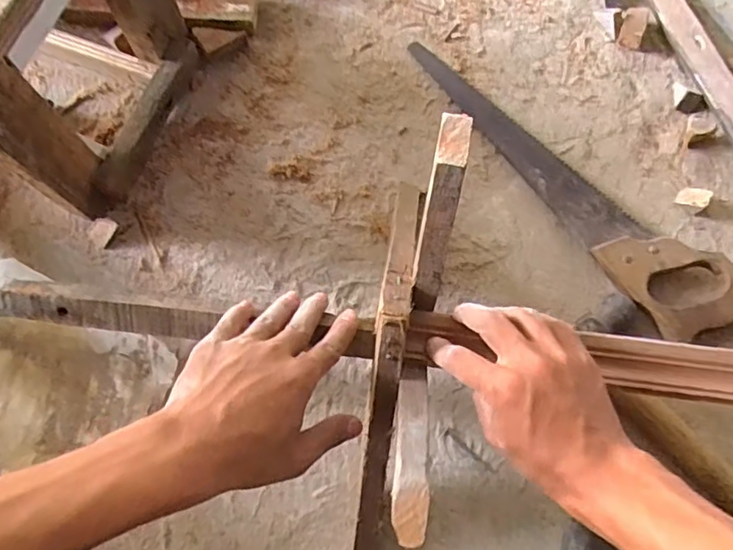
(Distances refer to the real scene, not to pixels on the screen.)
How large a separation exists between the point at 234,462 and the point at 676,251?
1.449 ft

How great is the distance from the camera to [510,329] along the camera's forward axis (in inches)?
15.19

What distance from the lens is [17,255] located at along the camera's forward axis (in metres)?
0.58

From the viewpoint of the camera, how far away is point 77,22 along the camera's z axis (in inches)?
26.28

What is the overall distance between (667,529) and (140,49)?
59.1cm

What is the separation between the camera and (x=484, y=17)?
656 mm

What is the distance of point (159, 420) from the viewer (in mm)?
324

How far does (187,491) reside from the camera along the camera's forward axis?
0.31 metres

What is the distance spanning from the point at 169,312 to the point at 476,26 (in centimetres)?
45.4

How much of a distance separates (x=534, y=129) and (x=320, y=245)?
0.837 feet

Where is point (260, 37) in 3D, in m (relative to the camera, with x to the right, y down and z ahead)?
(-0.117, -0.262, 0.650)

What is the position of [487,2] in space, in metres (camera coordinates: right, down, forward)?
(0.136, -0.306, 0.662)

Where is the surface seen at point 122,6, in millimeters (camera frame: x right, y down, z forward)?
(-222, -244, 535)

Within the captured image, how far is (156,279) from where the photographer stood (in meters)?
0.56

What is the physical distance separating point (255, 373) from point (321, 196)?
0.886 feet

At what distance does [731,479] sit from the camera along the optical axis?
487mm

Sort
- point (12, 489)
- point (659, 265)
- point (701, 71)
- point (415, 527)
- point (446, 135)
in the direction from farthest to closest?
point (701, 71)
point (659, 265)
point (446, 135)
point (415, 527)
point (12, 489)

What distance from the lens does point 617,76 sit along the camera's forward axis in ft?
2.08

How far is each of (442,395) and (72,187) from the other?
0.39 m

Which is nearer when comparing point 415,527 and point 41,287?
point 415,527

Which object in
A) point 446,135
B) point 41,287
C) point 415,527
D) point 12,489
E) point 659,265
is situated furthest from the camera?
point 659,265

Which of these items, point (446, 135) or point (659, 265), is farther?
point (659, 265)

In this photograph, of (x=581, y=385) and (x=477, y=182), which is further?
(x=477, y=182)
